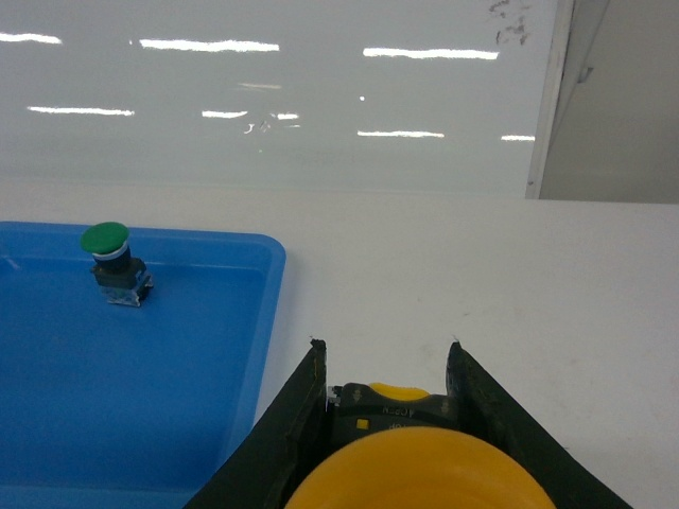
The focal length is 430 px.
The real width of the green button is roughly 3.8 centimetres.
